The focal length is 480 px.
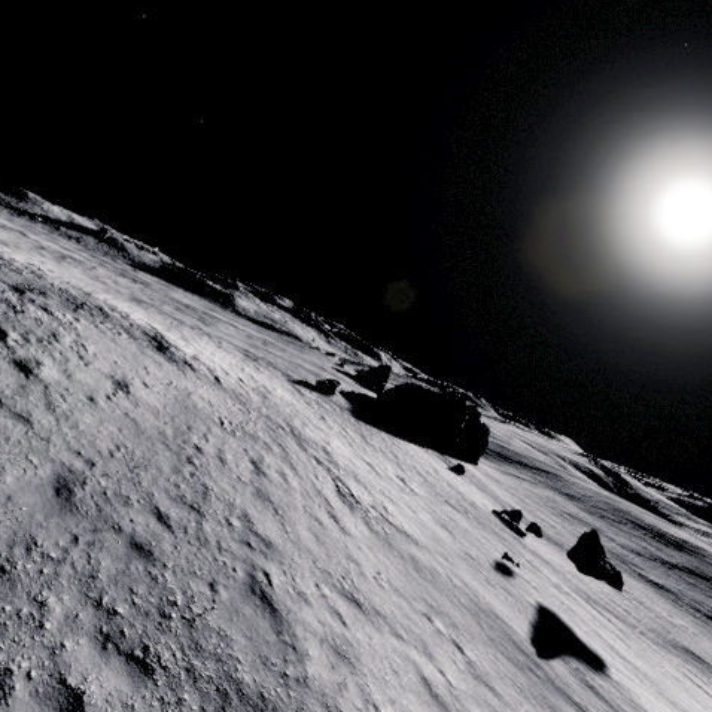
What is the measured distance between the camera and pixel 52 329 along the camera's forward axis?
15.6 metres

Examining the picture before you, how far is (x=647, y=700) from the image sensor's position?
1985cm

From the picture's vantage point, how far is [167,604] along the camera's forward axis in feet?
25.4

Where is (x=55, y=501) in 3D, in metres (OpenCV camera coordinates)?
(-5.25, 2.51, 8.17)

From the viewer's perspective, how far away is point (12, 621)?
5979 mm

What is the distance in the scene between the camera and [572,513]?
7703 cm

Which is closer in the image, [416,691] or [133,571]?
[133,571]

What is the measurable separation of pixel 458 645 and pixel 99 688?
32.6 feet

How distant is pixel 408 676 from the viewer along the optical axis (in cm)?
1023

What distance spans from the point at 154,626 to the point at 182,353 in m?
18.5

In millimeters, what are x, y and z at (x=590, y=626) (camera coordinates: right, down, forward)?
(11391, 13184, 25586)

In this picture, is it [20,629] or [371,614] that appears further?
[371,614]

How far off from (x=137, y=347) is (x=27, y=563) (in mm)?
14115

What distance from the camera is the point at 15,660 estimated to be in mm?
5629

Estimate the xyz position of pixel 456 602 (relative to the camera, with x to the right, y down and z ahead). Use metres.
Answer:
(3.11, 7.80, 16.20)

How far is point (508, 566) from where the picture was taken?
85.0 feet

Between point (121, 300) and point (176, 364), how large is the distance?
675 inches

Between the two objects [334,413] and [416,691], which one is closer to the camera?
[416,691]

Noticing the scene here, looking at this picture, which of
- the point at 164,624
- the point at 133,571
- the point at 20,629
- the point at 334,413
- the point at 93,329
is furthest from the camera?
the point at 334,413

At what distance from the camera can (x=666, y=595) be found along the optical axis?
55394mm

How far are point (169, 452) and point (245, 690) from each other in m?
6.44

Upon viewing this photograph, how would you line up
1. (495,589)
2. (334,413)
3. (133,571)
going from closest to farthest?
(133,571) < (495,589) < (334,413)

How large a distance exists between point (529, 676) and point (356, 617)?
6.97 metres
